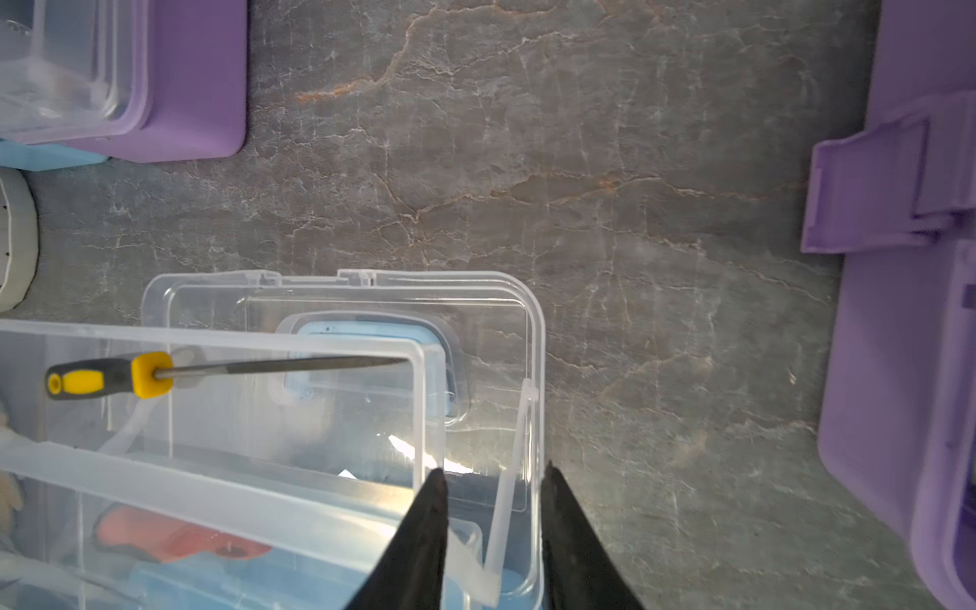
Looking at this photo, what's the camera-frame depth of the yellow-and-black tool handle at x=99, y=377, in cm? 13.0 centimeters.
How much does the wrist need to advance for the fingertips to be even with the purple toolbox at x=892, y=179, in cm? 10.2 centimeters.
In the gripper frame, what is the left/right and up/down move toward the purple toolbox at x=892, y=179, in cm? 18.4 centimeters right / 6.3 centimeters up.
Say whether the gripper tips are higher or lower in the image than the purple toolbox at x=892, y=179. Lower.
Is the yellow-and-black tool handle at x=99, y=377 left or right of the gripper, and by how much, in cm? 14.9 centimeters left.
